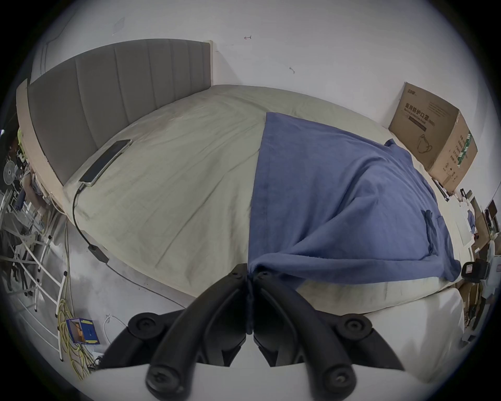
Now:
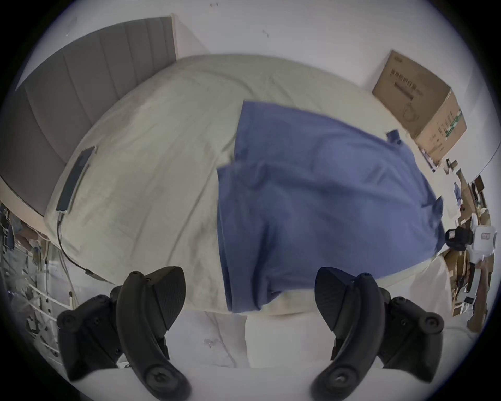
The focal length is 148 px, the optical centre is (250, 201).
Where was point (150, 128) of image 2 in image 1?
[184, 134]
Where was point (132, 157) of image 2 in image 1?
[164, 152]
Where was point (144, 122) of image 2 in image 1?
[179, 129]
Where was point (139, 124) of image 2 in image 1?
[174, 130]
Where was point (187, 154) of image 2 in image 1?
[214, 157]
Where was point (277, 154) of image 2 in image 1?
[293, 166]
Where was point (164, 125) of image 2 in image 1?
[197, 134]
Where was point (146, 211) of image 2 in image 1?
[168, 193]
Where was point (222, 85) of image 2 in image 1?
[250, 111]
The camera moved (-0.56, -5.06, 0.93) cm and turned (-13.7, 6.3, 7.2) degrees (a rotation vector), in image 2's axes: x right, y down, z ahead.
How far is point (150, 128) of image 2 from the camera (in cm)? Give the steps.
Match in image 1: (184, 134)
Lens distortion: too large to triangulate
Depth by eye ≈ 22.9 cm
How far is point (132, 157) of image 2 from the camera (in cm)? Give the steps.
Match in image 1: (164, 152)
Lens distortion: too large to triangulate
Depth by eye ≈ 19.5 cm
